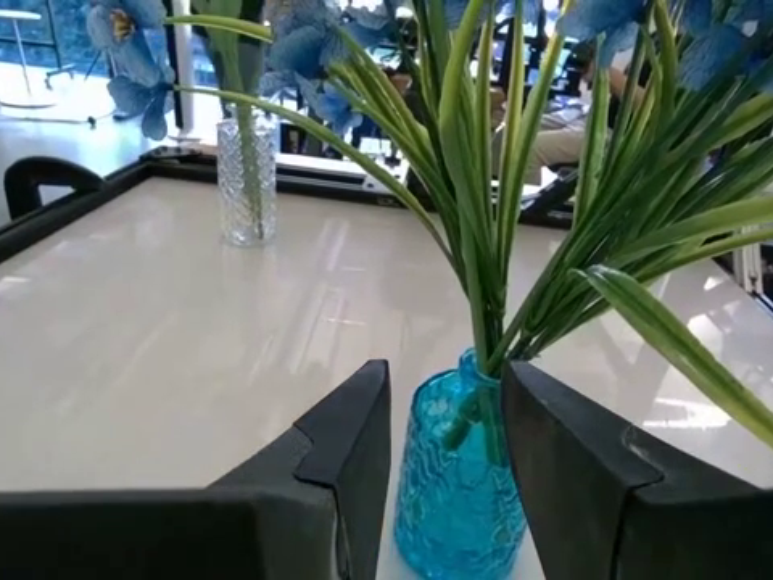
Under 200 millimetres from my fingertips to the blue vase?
yes
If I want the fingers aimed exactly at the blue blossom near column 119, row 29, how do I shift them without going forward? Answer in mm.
left: 102, then up: 79
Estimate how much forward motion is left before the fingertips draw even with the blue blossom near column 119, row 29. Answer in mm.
92
